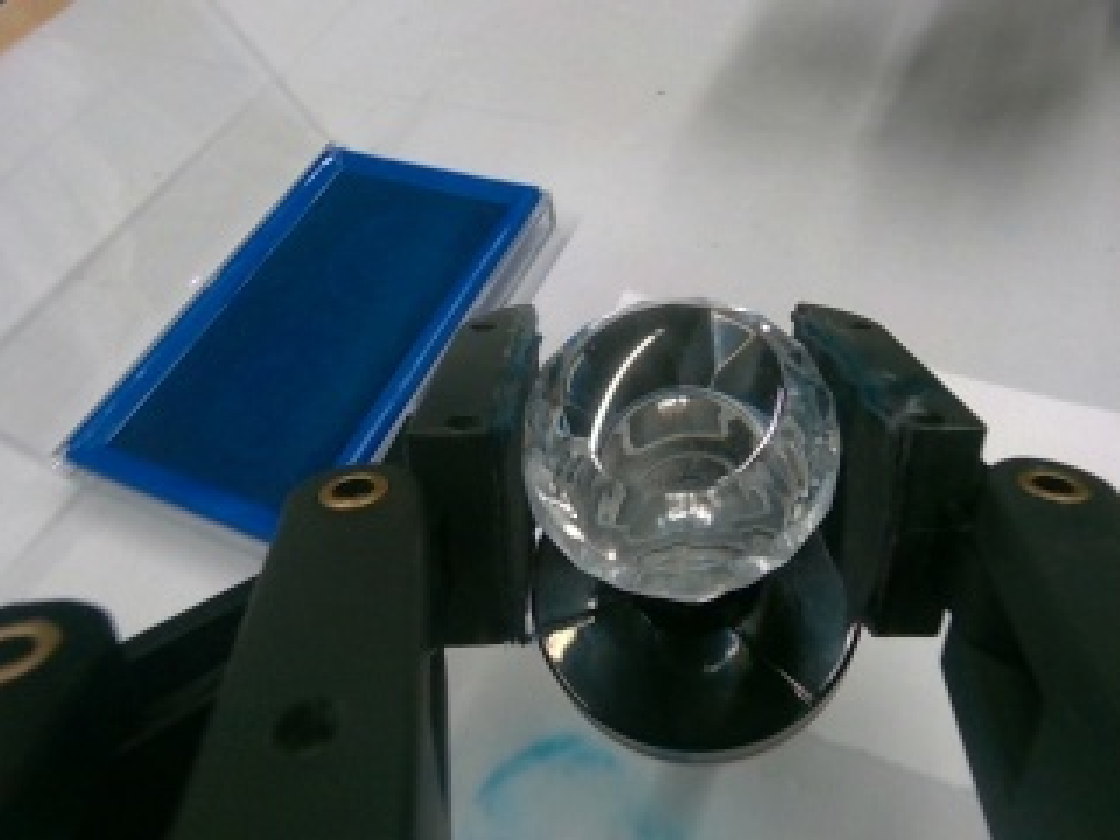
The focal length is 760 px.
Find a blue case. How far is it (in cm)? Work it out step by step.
Pixel: (264, 397)
Edges: (173, 503), (463, 176)
Size in the image = √((463 - 173)² + (503 - 176)²) = 437 px
Physical size ≈ 13.1 cm
Depth = focal length × physical size / size in the image = 760 × 13.1 / 437 = 22.8 cm
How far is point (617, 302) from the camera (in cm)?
23.2
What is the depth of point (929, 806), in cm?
15.3
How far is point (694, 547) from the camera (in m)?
0.085
